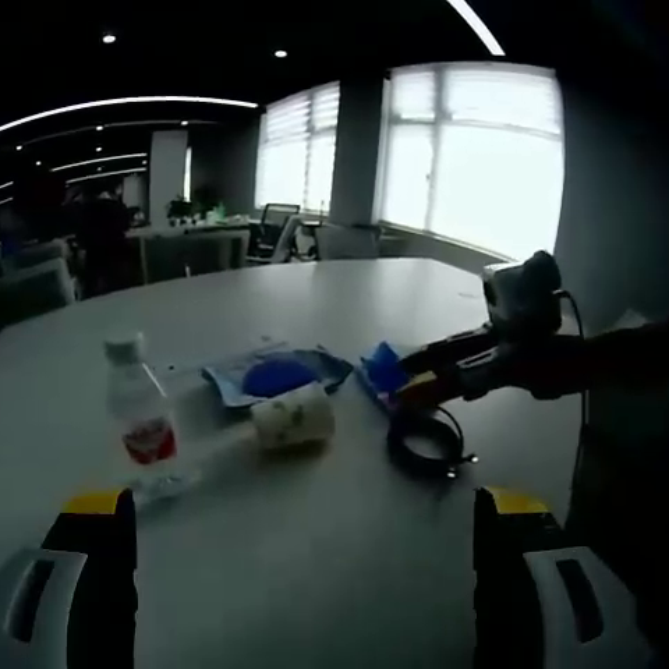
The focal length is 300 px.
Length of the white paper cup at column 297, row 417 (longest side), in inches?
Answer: 3.4 inches or so.
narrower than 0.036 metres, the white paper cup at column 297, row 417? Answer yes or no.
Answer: No.
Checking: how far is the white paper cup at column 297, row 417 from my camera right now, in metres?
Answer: Close to 0.323 metres.
